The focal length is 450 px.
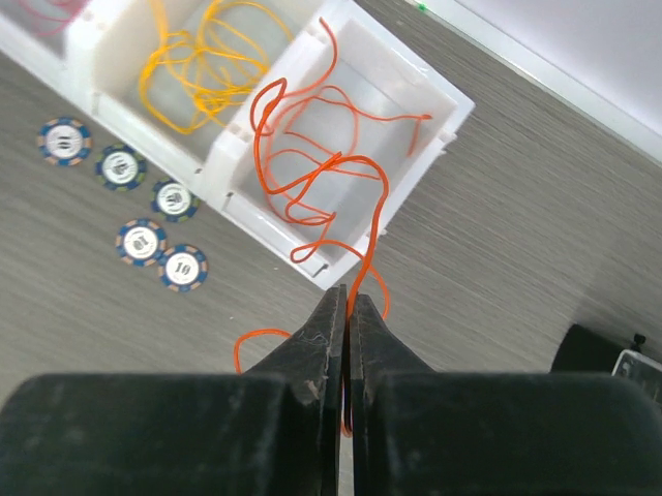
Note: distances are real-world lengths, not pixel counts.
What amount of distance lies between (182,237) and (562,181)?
0.352 meters

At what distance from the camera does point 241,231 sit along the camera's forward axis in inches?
15.55

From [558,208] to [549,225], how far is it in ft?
0.061

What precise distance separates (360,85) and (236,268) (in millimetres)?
194

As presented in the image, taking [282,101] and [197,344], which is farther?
[197,344]

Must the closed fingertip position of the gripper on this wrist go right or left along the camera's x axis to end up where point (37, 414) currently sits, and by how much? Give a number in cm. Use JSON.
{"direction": "left", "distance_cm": 2.7}

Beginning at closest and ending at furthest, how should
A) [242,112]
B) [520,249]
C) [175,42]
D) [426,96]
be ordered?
[242,112] → [426,96] → [175,42] → [520,249]

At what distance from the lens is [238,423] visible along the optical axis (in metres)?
0.033

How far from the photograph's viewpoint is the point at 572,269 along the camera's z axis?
16.29 inches

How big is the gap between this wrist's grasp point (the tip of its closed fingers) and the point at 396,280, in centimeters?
26.1

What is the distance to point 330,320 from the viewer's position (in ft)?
0.371

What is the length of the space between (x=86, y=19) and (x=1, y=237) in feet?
0.646

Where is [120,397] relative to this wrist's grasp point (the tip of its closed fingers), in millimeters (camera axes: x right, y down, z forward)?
(-21, -6, -115)

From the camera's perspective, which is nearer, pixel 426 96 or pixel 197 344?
pixel 426 96

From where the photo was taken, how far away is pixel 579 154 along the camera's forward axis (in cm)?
41.2

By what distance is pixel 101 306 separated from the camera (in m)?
0.390

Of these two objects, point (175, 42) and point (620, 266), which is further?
point (620, 266)

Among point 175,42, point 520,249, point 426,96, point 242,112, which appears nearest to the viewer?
point 242,112

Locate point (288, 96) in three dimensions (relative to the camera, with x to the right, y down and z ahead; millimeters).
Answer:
(-30, -107, 317)

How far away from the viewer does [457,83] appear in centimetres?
40.4

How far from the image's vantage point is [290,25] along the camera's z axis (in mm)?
388

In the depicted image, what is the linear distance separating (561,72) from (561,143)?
69mm

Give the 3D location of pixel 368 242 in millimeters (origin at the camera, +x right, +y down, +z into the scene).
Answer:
(28, -4, 327)

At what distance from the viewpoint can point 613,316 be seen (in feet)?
1.368

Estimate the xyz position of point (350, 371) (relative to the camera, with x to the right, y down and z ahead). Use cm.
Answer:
(0.4, 2.3, 8.4)

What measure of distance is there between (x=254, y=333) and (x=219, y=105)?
0.199 metres

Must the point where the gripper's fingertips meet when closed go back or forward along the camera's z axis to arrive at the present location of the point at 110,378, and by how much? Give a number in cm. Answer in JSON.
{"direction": "back", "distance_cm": 11.4}
